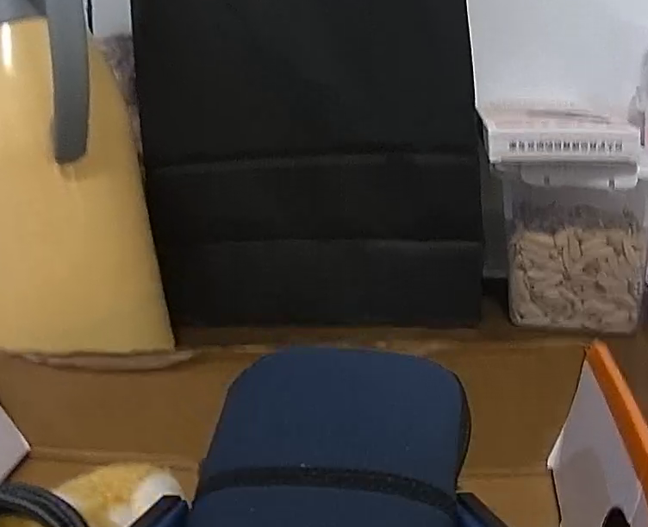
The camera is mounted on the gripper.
From the look of it, the spot at pixel column 195, row 404 is 11.9 inches from the camera.
How much farther the spot at pixel column 181, row 429 is than the spot at pixel column 622, row 403 from the camera: 3.9 inches.
The estimated depth of the spot at pixel column 232, row 65 from the camera is 17.8 inches.
In camera coordinates, the spot at pixel column 450, row 48 has a depth of 15.7 inches.
The spot at pixel column 622, row 403 and the spot at pixel column 450, row 48 are 10.6 inches apart.
